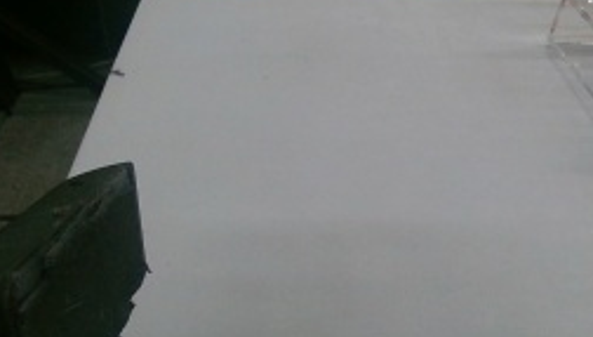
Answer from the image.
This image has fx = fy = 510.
### Please verify whether the lens is less than 30 centimetres from the point at (285, 314). (Y/N)
Y

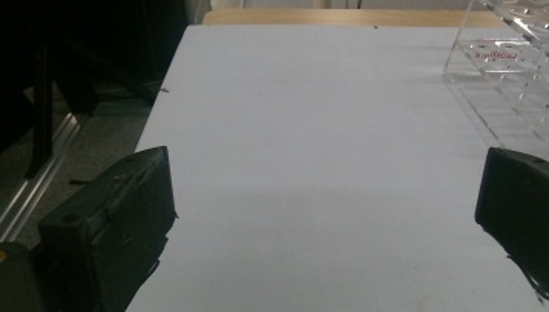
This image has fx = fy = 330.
### Please verify whether the lens is less than 60 centimetres from the point at (368, 105). (Y/N)
Y

